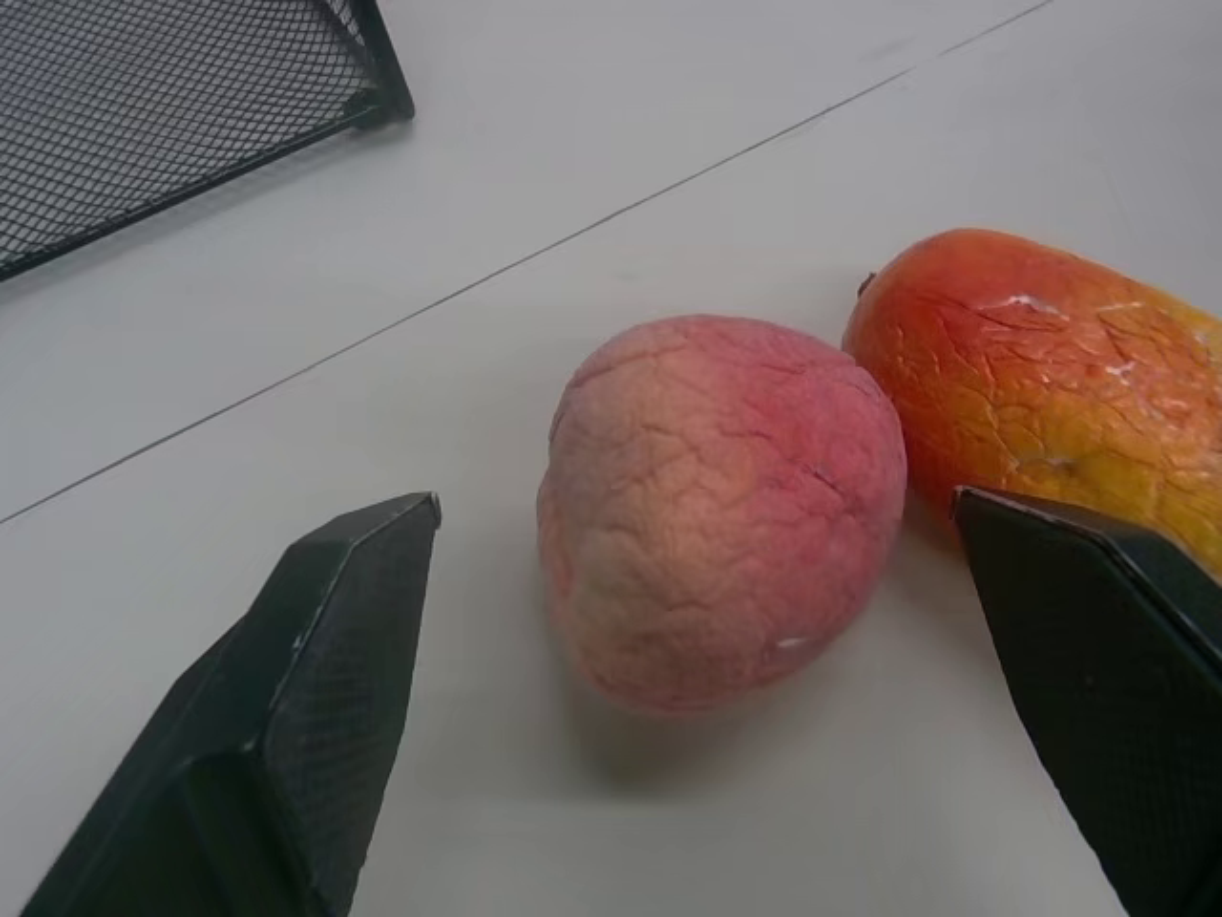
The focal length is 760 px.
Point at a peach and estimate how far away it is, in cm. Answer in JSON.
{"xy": [715, 509], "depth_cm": 9.2}
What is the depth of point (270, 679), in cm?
6.0
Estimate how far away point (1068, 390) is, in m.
0.12
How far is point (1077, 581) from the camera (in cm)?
7.5
